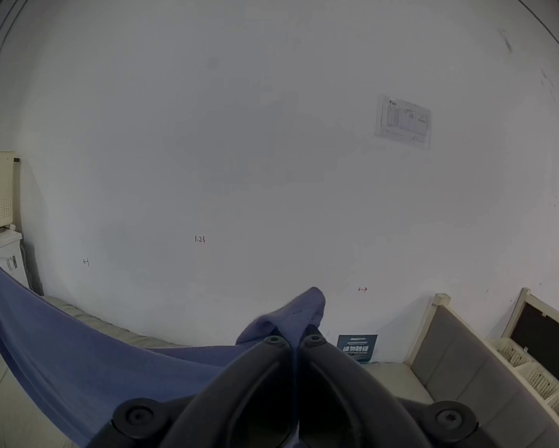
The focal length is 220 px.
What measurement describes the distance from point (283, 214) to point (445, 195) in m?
0.630

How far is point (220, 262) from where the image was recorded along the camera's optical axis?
0.772 meters

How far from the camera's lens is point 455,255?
73.3 centimetres

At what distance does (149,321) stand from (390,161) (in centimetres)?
117.5

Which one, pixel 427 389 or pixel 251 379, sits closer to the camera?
pixel 251 379

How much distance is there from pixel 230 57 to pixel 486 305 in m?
1.631

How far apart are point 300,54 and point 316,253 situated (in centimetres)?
70.5

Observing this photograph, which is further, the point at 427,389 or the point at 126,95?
the point at 126,95

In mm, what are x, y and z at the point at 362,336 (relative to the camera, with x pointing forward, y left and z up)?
(809, -341, -470)

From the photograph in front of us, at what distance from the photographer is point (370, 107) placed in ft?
2.156

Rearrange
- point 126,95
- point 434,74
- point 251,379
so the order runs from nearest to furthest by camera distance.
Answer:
point 251,379 < point 434,74 < point 126,95

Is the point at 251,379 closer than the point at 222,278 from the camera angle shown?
Yes

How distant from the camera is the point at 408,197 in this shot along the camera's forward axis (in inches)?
27.75

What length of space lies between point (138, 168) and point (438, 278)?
4.190 ft

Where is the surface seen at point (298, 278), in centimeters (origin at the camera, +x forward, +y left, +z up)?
(77.2, -6.5, -19.3)

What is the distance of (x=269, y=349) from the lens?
8.2 centimetres

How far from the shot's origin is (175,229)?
0.759 metres

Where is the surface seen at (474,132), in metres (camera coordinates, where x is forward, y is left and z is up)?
(0.637, -0.800, 0.399)

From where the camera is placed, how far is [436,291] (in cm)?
76.3

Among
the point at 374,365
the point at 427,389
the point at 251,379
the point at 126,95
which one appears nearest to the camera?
the point at 251,379

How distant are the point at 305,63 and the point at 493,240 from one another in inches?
43.64

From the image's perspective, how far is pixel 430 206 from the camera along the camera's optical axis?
70.5 centimetres

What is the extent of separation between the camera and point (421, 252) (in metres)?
0.737
